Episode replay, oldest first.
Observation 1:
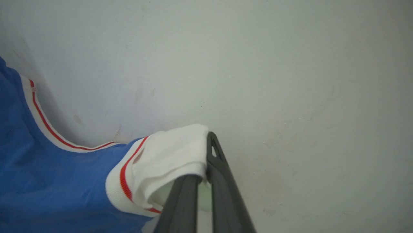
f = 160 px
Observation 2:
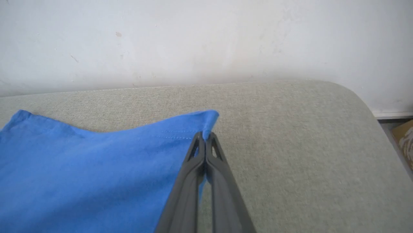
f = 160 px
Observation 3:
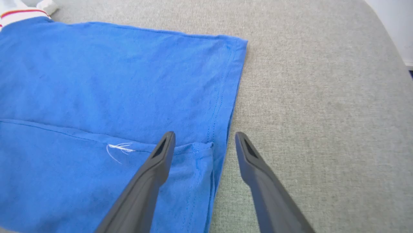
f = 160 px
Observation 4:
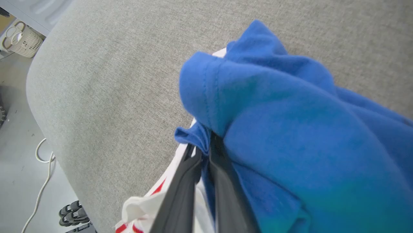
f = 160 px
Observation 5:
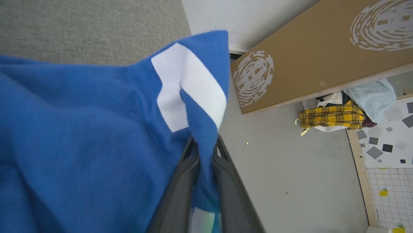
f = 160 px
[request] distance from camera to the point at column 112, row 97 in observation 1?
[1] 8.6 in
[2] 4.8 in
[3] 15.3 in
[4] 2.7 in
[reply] [1] 8.6 in
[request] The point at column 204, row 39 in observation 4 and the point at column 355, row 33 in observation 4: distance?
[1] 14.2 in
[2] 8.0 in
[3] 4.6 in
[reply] [3] 4.6 in
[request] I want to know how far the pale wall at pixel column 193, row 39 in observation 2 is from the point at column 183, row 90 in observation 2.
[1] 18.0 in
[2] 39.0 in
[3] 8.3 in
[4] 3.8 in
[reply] [4] 3.8 in
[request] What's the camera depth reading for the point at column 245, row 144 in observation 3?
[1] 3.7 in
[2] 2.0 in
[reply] [1] 3.7 in
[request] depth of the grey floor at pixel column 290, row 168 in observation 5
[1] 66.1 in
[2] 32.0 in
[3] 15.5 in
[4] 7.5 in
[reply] [2] 32.0 in
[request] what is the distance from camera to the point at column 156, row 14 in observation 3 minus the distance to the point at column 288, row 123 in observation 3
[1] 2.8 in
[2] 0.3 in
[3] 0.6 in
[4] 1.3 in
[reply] [1] 2.8 in
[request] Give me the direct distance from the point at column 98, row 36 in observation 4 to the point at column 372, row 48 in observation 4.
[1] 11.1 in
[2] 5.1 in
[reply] [1] 11.1 in
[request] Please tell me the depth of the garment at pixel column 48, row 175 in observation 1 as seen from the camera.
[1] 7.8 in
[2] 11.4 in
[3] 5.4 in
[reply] [1] 7.8 in
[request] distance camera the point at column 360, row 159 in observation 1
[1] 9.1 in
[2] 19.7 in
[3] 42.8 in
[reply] [1] 9.1 in
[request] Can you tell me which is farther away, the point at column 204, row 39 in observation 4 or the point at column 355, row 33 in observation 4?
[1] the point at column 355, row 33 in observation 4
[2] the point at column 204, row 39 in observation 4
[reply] [2] the point at column 204, row 39 in observation 4
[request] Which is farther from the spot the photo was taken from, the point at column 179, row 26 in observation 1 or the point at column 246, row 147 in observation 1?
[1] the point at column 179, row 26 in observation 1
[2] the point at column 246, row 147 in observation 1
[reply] [2] the point at column 246, row 147 in observation 1
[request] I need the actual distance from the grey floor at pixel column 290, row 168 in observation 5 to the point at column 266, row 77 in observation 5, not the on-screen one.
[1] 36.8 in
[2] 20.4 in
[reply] [2] 20.4 in
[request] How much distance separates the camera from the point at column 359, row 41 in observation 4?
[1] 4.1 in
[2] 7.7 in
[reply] [1] 4.1 in
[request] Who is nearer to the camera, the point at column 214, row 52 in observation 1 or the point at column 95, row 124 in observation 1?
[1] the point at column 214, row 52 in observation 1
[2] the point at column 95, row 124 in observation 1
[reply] [1] the point at column 214, row 52 in observation 1
